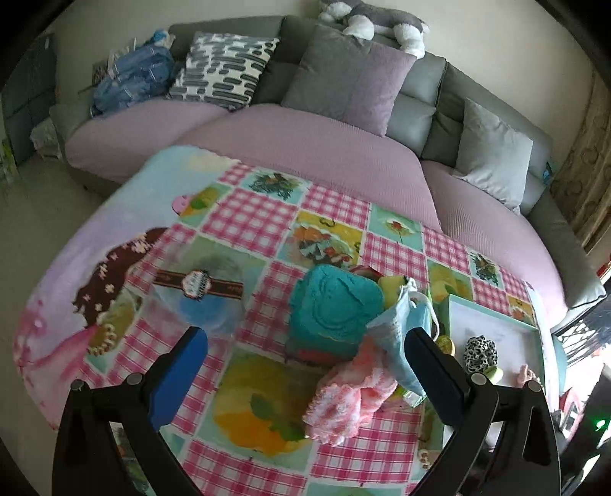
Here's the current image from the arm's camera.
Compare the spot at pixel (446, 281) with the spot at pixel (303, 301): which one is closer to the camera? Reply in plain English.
Out of the spot at pixel (446, 281) and the spot at pixel (303, 301), closest to the camera is the spot at pixel (303, 301).
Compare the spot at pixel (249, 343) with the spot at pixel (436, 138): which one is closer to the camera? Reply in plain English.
Out of the spot at pixel (249, 343) and the spot at pixel (436, 138), closest to the camera is the spot at pixel (249, 343).
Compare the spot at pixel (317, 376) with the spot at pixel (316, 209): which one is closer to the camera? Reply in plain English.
Out of the spot at pixel (317, 376) and the spot at pixel (316, 209), closest to the camera is the spot at pixel (317, 376).
